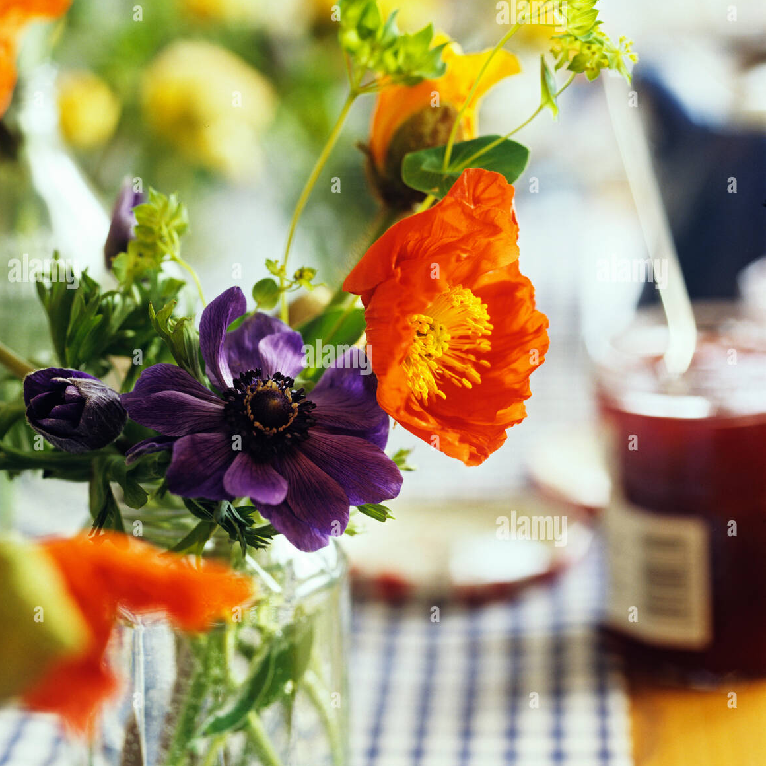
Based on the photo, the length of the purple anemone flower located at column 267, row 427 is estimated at 6.8 cm.
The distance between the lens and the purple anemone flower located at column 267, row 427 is 39.5 cm.
